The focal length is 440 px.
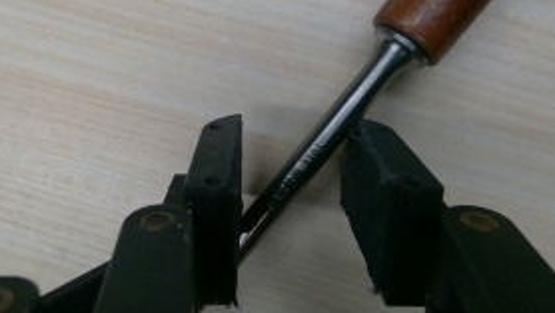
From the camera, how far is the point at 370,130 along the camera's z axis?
3.46 inches

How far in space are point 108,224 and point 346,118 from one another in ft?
0.25

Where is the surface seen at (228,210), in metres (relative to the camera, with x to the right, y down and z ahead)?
(-0.008, 0.009, 0.071)

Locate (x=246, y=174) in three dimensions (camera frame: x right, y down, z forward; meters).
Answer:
(-0.009, 0.005, 0.118)

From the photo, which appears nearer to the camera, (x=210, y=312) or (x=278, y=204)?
(x=278, y=204)

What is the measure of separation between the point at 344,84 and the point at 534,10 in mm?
50

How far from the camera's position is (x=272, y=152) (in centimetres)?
11.7

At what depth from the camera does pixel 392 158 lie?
0.08 m

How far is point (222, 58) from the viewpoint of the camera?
0.12m

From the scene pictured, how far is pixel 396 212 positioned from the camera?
0.234ft

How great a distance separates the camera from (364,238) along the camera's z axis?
0.276 feet

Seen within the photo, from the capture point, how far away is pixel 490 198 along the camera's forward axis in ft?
0.37

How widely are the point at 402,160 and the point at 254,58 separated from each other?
54 millimetres

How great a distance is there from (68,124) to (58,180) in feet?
0.05

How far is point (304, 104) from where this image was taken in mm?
115

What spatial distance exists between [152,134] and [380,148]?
66 millimetres

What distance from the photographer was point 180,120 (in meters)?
0.12

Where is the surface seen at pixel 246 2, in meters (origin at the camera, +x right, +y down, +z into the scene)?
(-0.008, -0.041, 0.113)

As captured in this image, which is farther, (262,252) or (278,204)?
(262,252)

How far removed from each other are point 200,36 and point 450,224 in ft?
0.26

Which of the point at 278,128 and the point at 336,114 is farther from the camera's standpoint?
the point at 278,128
